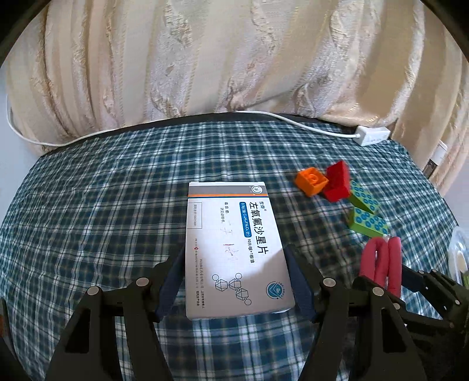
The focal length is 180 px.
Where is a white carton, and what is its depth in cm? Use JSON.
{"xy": [236, 273], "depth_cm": 9.9}
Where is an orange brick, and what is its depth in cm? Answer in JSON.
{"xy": [310, 180], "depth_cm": 22.1}
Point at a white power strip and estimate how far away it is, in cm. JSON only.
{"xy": [368, 137], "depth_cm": 33.2}
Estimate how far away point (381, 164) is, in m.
0.302
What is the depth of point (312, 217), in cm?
20.3
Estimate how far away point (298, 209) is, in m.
0.212
